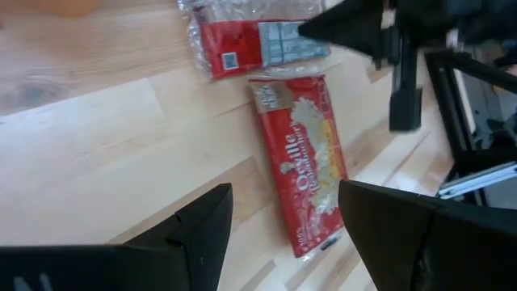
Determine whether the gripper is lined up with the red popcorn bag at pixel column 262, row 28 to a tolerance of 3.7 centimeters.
No.
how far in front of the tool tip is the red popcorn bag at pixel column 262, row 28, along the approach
167 millimeters.
